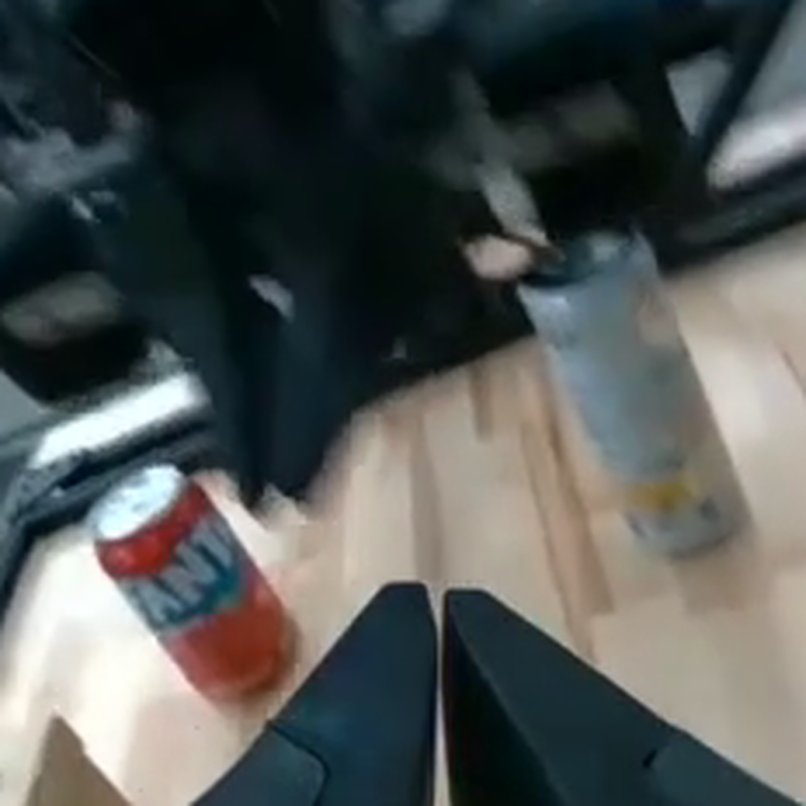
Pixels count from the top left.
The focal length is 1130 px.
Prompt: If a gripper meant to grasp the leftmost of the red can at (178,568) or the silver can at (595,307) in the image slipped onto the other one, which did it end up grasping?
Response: the silver can

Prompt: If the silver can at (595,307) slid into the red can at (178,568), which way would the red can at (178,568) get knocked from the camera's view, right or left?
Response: left

